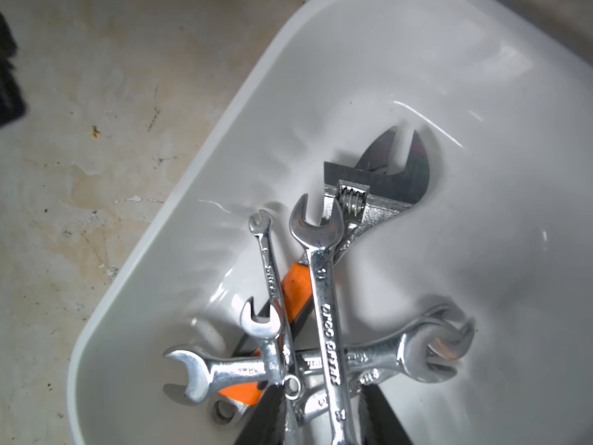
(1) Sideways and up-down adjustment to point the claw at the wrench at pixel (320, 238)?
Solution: 0.6 cm to the right, 2.6 cm up
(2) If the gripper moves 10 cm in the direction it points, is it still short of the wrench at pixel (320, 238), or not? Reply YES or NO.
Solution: NO
